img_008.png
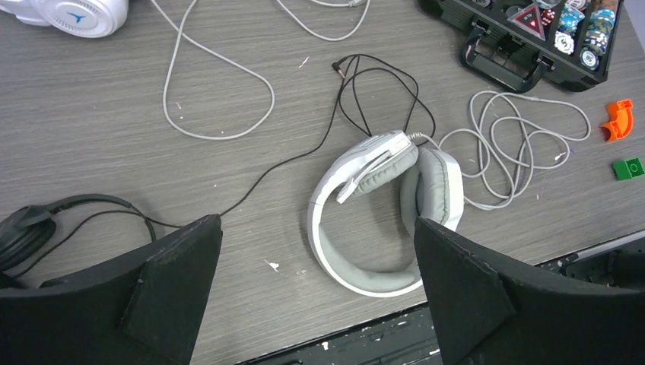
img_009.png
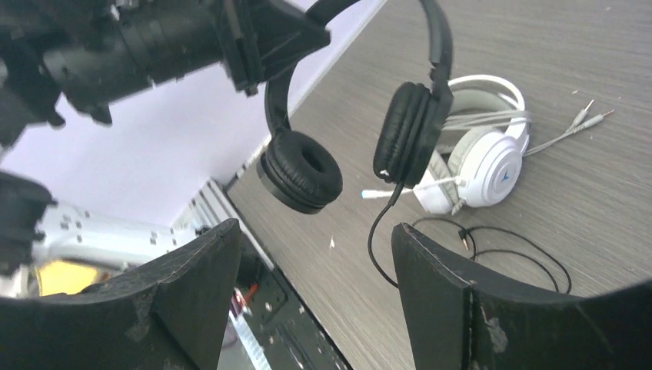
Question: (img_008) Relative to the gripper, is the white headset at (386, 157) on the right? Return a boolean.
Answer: True

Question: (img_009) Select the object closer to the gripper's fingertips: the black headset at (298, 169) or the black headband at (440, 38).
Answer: The black headset.

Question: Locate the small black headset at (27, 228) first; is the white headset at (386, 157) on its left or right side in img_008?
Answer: Right.

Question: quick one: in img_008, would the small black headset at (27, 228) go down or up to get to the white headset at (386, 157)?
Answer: Up.

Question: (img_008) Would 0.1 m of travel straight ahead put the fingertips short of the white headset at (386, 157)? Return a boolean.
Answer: True

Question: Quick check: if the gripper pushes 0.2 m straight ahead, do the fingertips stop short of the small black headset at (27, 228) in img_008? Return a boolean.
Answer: False

